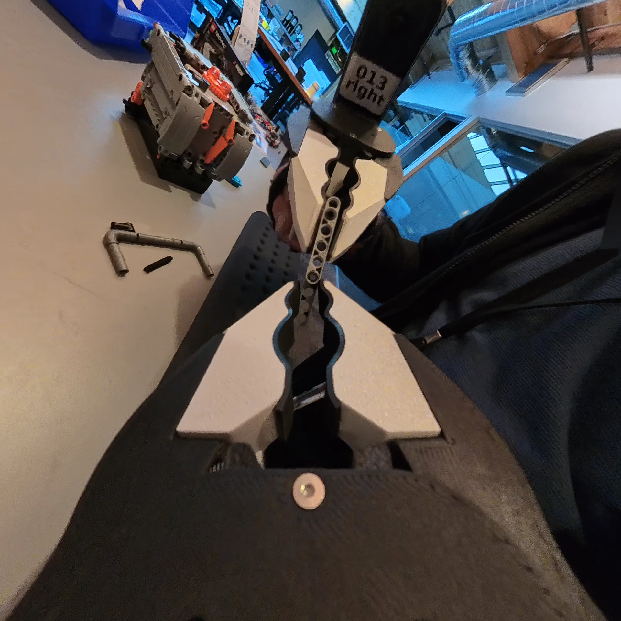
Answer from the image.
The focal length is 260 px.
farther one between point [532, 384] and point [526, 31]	Point [526, 31]
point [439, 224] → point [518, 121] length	1.32 m
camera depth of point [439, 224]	3.77 m
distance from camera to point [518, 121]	2.72 m
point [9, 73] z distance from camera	0.21 m
